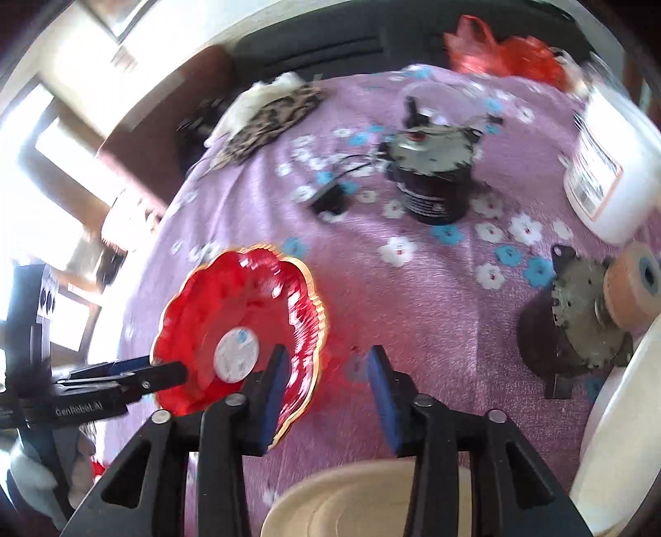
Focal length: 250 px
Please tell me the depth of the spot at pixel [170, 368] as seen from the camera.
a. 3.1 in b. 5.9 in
b.

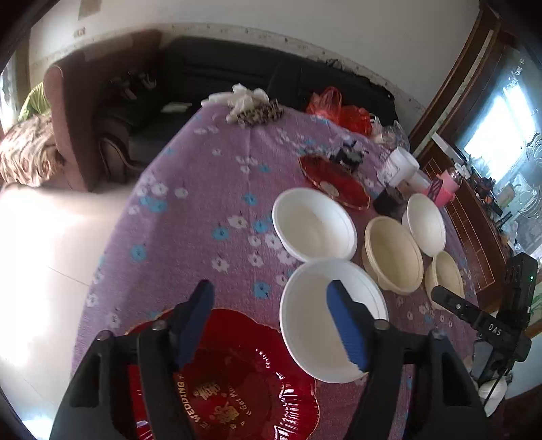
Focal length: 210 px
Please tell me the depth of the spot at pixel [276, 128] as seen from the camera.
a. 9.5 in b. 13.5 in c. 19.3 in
c.

